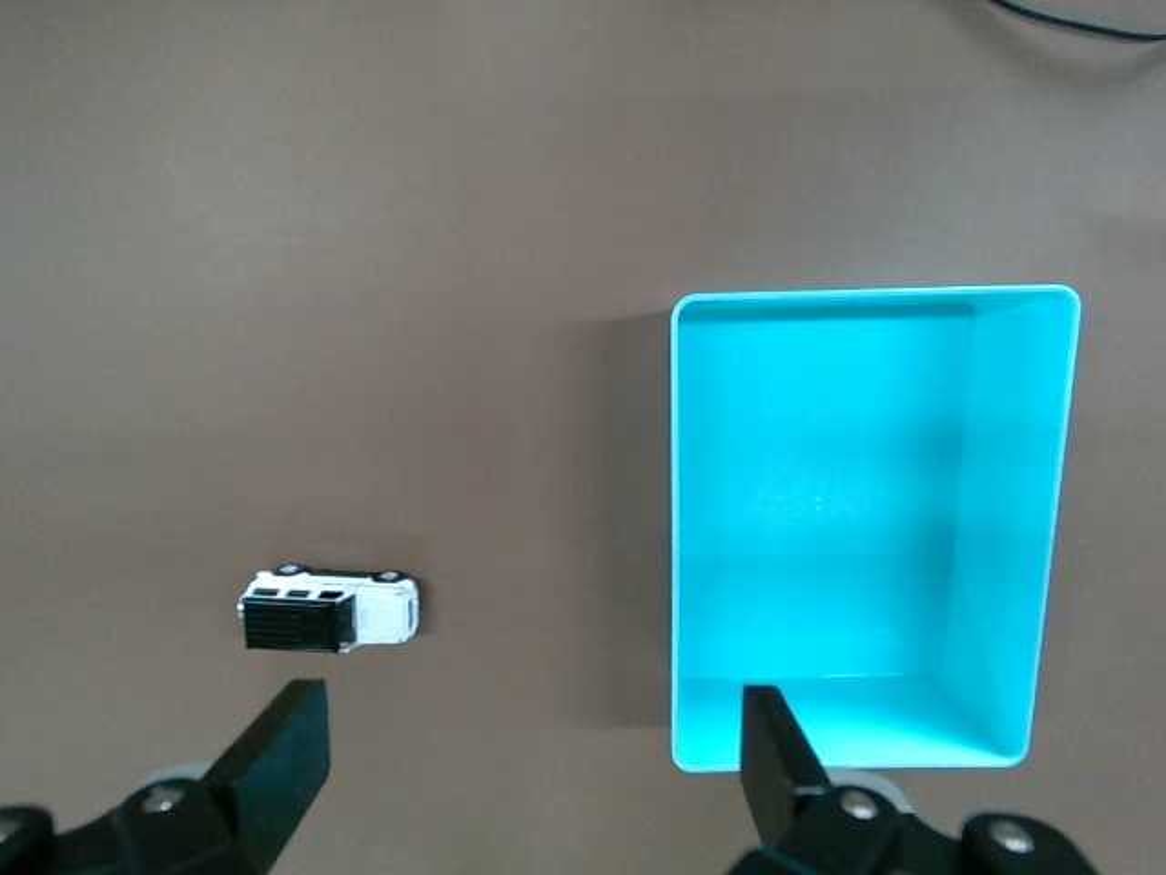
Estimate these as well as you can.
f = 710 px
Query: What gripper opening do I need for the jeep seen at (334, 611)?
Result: approx. 2.4 inches
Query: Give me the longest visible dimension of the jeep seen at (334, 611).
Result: approx. 5.1 inches
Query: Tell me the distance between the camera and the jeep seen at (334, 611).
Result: approx. 20.2 inches
